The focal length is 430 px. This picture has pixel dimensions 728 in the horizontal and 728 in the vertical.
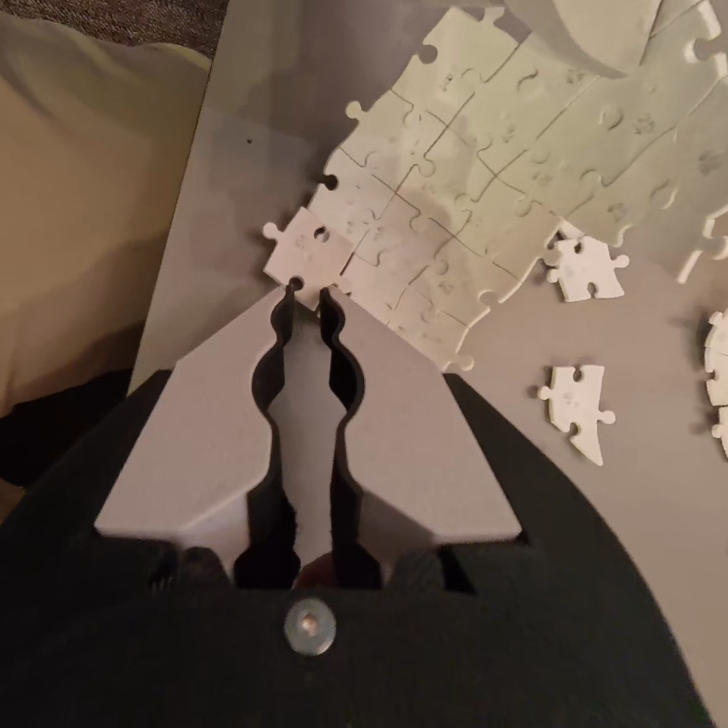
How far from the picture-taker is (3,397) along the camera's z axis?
0.197 m

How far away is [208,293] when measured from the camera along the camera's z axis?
148 millimetres

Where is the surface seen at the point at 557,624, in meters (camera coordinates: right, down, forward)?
(0.023, 0.032, 0.060)

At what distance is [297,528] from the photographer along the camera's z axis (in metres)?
0.159

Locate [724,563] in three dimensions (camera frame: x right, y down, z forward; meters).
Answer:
(0.154, 0.085, 0.219)

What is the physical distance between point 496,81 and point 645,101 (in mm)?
41

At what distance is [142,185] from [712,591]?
0.310m

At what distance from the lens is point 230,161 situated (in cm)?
14.9

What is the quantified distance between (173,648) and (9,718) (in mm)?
16

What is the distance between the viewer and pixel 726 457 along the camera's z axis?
0.220 meters

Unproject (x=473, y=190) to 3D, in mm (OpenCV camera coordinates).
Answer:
(37, -62, 153)

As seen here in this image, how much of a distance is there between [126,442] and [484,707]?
64 millimetres

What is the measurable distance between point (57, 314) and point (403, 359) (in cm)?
17.6

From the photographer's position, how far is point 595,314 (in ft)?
0.652

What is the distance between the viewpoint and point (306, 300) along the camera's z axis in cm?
15.5

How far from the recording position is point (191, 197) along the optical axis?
14.5cm

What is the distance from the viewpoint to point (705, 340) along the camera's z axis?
0.693 feet
